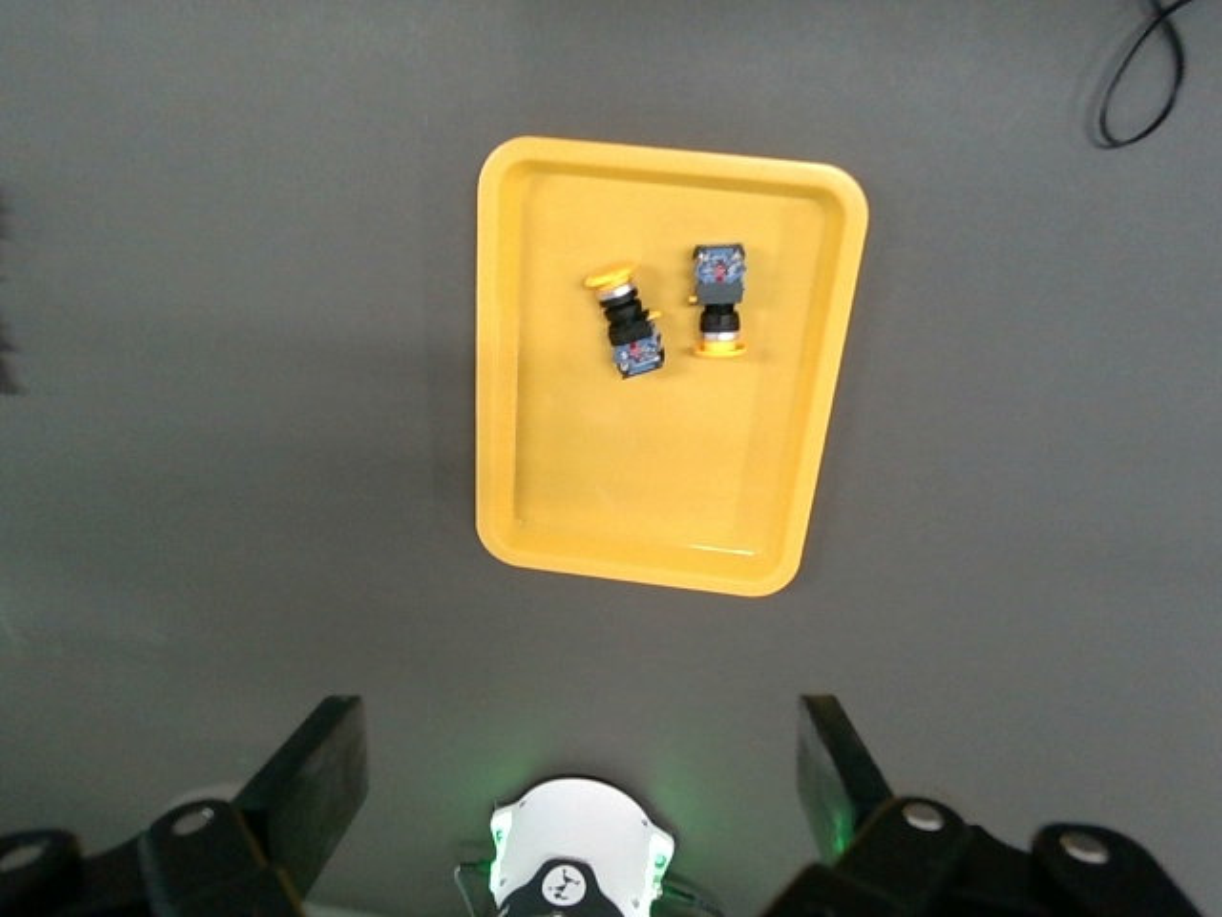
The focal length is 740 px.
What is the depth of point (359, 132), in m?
0.535
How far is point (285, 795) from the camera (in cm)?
11.6
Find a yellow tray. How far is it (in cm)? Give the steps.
Location: (673, 476)
Opposite edges: (633, 580), (678, 152)
Apparent span = √((678 - 633)² + (580 - 152)²) = 430 px
Real span ≈ 33.5 cm
Depth = focal length · real span / apparent span = 740 · 33.5 / 430 = 57.7 cm
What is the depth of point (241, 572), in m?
0.698
